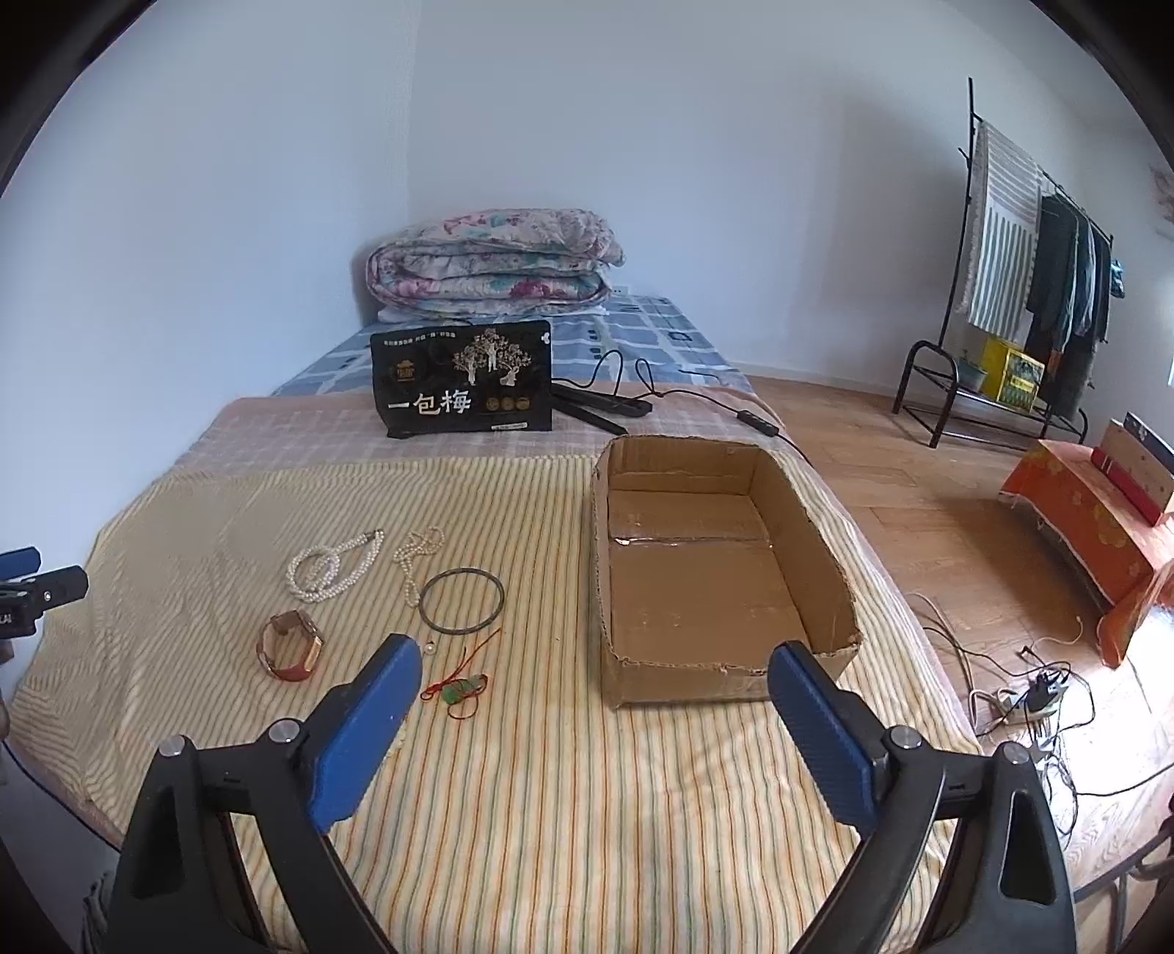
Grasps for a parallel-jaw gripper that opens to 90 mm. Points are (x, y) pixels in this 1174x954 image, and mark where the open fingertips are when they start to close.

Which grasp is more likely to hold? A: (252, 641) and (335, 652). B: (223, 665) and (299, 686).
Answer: A

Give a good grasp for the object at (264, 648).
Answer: [[247, 656], [338, 630]]

